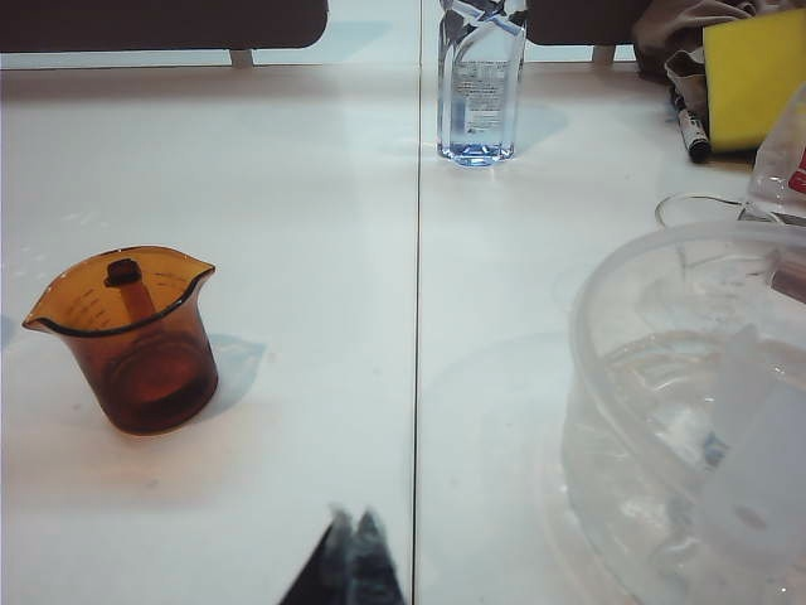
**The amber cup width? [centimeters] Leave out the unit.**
6.6

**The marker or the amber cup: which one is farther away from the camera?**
marker

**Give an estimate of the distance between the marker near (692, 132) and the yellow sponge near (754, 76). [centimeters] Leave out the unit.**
5.6

